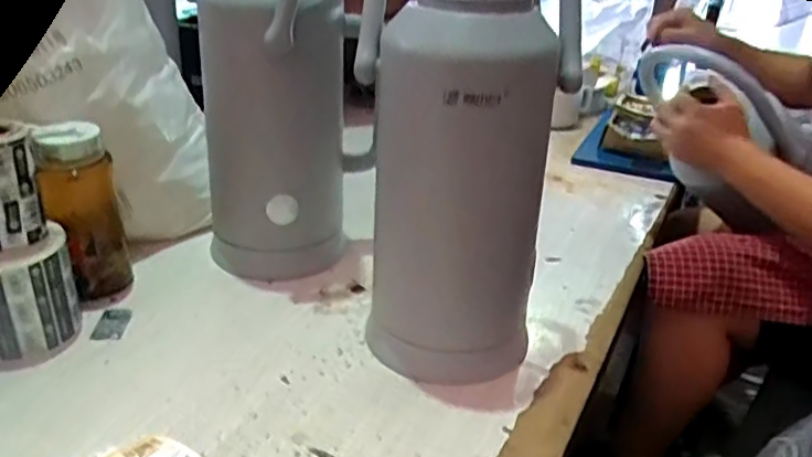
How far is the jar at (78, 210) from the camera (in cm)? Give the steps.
Opposite edges: (65, 121), (99, 302)
True size ≈ 20.3 cm
Size in the image = √((99 - 65)² + (302 - 121)²) = 184 px
Focal length ≈ 690 px
Distance from the camera = focal length · true size / size in the image = 690 · 20.3 / 184 = 76.1 cm
